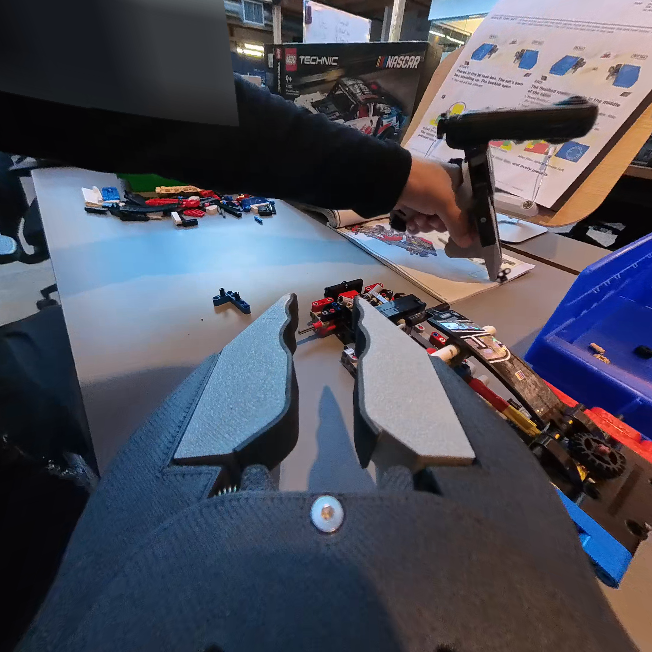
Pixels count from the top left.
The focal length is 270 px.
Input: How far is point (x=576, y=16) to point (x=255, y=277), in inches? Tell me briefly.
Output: The direct distance between point (x=576, y=16) and point (x=255, y=277) works out to 23.6 inches.
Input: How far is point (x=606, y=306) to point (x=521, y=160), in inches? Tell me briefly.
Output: The direct distance between point (x=606, y=306) and point (x=521, y=160) works out to 10.5 inches.
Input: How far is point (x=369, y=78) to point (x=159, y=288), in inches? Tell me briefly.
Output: The direct distance between point (x=369, y=78) and point (x=159, y=288) works out to 24.2 inches.
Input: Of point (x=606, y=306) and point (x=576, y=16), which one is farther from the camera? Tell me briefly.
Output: Comparing point (x=576, y=16) with point (x=606, y=306), the object at greater depth is point (x=576, y=16).
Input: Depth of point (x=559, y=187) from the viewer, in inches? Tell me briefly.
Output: Seen from the camera, point (x=559, y=187) lies at a depth of 15.6 inches.
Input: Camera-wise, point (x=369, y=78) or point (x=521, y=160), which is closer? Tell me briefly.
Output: Point (x=369, y=78) and point (x=521, y=160) differ in depth, and the closer of them is point (x=521, y=160).
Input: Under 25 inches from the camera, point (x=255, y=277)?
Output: yes
